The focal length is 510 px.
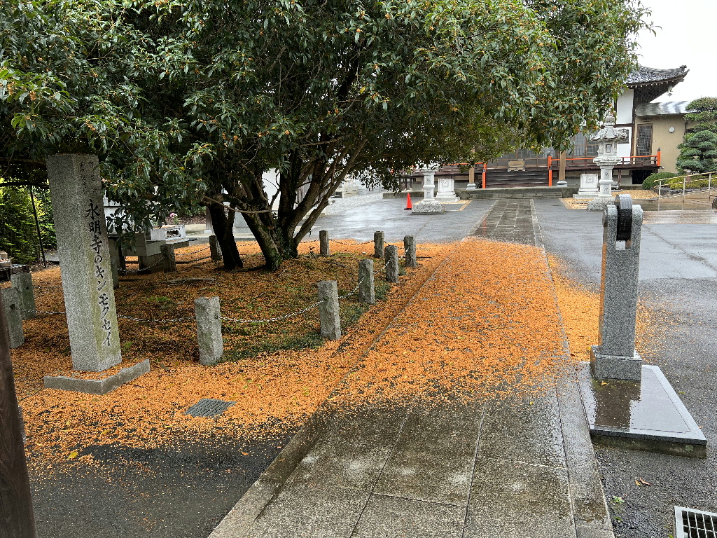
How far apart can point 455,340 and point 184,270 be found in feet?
27.5

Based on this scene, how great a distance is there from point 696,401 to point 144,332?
717 cm

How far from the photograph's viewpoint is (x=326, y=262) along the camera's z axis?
12.4 m

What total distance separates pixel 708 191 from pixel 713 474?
94.7 feet

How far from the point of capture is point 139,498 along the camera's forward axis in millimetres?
3779

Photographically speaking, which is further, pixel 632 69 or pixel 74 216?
pixel 632 69

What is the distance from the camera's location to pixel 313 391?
220 inches

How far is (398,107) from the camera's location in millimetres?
6297

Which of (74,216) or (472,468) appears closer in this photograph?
(472,468)

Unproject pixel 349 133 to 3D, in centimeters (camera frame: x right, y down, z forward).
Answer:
(-14, -223, 834)

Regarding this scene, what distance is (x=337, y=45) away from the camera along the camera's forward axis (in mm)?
5996

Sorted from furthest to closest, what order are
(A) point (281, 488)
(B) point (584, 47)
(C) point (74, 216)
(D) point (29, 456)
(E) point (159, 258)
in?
(E) point (159, 258) → (B) point (584, 47) → (C) point (74, 216) → (D) point (29, 456) → (A) point (281, 488)

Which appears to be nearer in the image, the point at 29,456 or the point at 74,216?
the point at 29,456

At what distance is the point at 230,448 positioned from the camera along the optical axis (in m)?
4.45

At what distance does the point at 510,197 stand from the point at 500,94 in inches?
1113

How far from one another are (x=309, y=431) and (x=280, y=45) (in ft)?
14.2

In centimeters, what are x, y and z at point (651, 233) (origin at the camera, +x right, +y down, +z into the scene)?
(942, -114, 1628)

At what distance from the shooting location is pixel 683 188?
2755 cm

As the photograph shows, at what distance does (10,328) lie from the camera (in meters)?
7.34

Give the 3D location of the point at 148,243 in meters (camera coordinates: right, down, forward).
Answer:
(-5.22, -0.64, 12.59)

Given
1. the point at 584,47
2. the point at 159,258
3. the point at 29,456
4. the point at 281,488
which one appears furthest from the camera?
the point at 159,258

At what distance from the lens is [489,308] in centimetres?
828

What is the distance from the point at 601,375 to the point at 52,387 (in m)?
6.13
